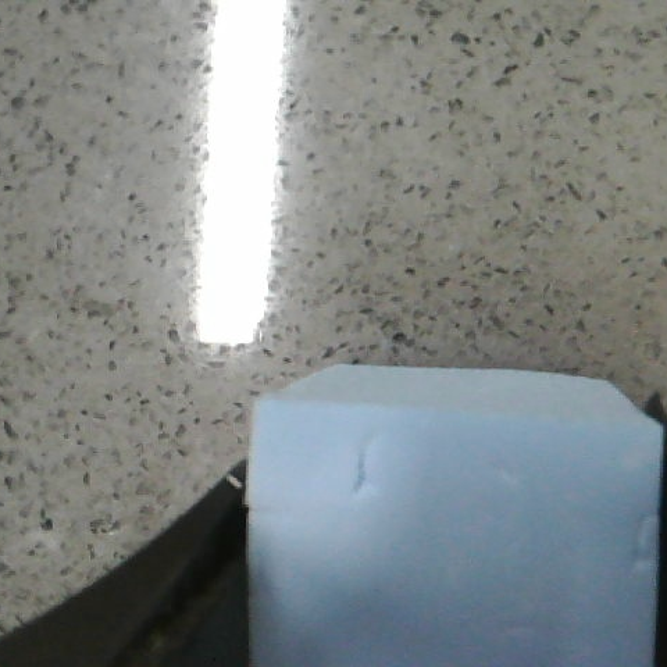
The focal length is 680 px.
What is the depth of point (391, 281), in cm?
15.6
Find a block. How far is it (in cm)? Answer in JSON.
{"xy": [452, 517], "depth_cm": 9.7}
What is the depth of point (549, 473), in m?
0.097
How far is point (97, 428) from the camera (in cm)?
15.2
